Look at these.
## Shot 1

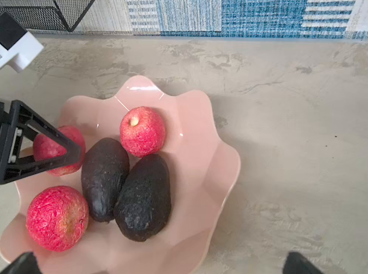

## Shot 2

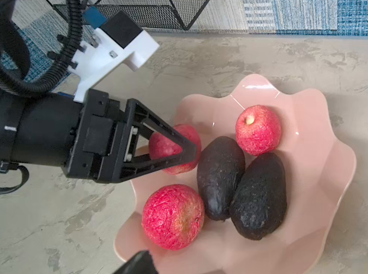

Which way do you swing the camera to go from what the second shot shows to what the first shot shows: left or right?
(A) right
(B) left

A

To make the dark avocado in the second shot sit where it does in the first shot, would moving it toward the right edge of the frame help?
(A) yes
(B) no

B

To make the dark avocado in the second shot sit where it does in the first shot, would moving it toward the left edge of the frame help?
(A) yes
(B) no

A

